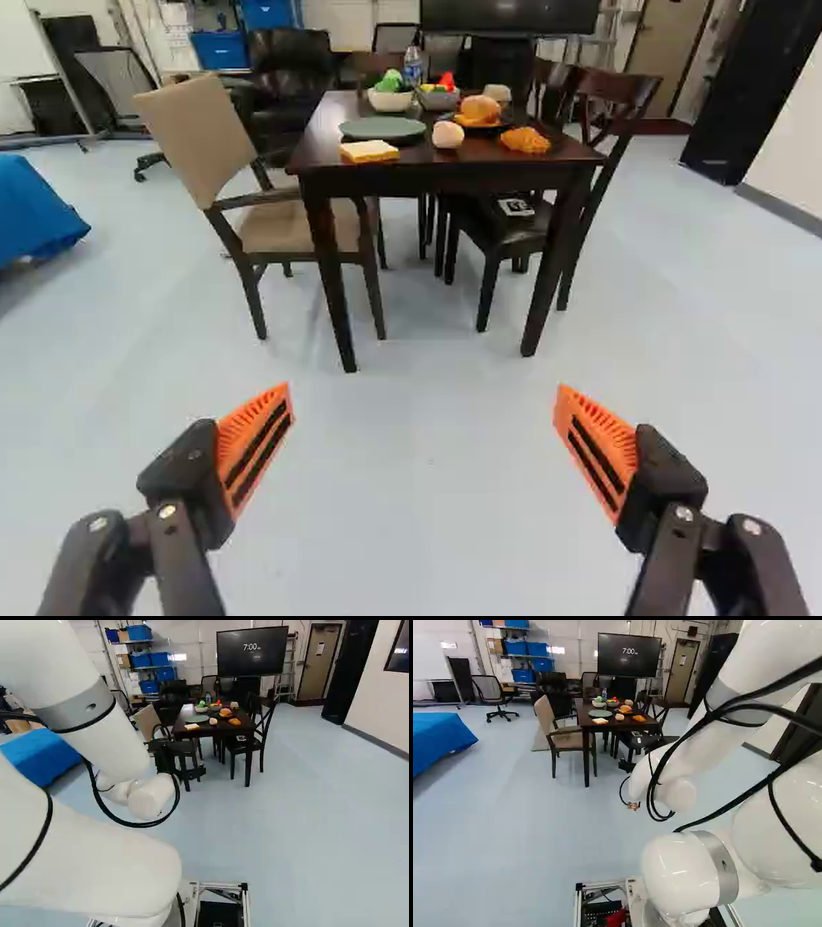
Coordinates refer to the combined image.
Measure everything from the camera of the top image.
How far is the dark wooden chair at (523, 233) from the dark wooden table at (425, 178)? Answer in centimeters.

50.2

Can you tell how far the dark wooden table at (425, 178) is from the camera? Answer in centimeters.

81.5

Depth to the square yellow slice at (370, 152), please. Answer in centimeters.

79.2

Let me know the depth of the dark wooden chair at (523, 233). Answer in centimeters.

116.2

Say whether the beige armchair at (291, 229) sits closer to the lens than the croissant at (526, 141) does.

No.

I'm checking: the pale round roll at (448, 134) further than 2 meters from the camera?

No.

